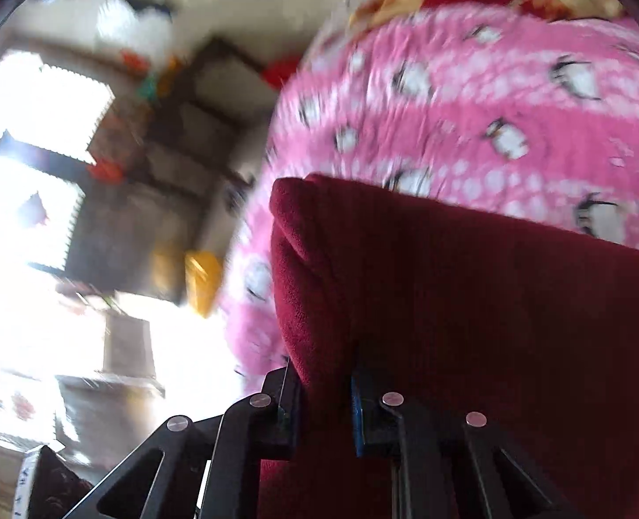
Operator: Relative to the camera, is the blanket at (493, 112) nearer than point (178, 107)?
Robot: yes
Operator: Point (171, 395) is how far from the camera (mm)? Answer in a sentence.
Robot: In this image, the depth of point (171, 395) is roughly 1845 millimeters.
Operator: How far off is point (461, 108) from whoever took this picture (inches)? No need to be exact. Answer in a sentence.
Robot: From the lens, point (461, 108) is about 9 inches away.
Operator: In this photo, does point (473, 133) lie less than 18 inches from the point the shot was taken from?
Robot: yes
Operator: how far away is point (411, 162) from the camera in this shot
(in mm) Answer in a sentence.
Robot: In camera coordinates, point (411, 162) has a depth of 254 millimeters.
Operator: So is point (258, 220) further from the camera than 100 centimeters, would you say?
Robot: no
